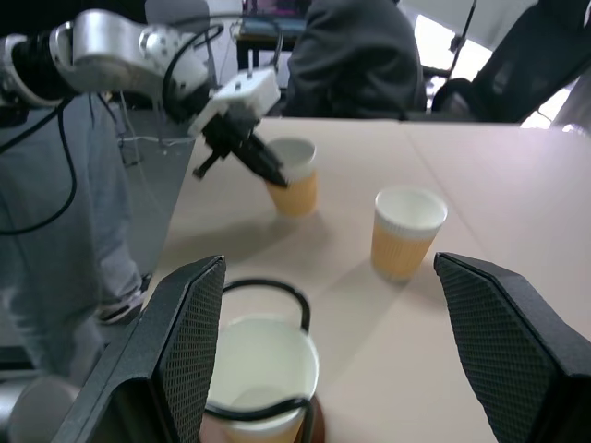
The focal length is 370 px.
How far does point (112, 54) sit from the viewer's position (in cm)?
31.8

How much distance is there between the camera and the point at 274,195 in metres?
0.450

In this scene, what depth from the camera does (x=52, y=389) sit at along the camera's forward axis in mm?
384

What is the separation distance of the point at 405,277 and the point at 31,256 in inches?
26.13

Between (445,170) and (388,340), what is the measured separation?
363mm

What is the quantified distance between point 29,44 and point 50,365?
0.767m

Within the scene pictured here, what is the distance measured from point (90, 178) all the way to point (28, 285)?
24.1 cm

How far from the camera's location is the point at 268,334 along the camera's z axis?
239mm

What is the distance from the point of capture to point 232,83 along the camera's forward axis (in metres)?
0.337

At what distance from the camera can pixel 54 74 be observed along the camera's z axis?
1.118ft

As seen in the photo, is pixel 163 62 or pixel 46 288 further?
pixel 46 288

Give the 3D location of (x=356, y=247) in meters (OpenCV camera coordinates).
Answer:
(0.080, 0.032, 0.441)

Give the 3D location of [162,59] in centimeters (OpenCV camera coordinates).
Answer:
(-11.9, -15.1, 33.6)

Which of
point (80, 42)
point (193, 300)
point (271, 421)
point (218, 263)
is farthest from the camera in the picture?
point (80, 42)

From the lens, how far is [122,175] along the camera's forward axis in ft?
2.832

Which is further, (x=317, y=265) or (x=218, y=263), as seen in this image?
(x=317, y=265)

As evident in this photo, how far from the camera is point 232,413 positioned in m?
0.165
